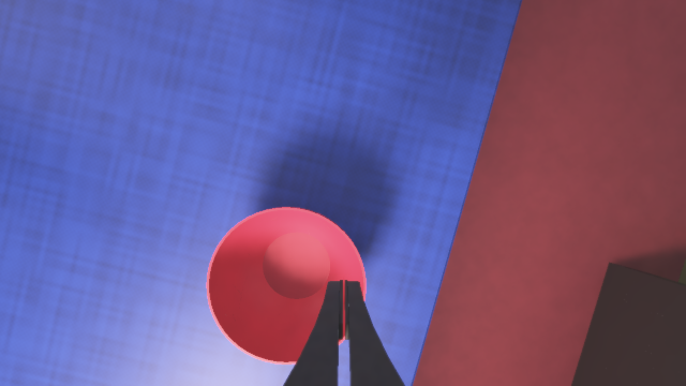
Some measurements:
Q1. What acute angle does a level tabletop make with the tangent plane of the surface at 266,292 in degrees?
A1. 44

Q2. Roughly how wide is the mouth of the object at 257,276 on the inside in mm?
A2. 79

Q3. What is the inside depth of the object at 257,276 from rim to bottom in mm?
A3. 40

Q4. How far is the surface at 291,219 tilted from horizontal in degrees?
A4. 56

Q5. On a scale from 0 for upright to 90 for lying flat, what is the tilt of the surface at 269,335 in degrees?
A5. 20

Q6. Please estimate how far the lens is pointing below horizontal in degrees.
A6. 87

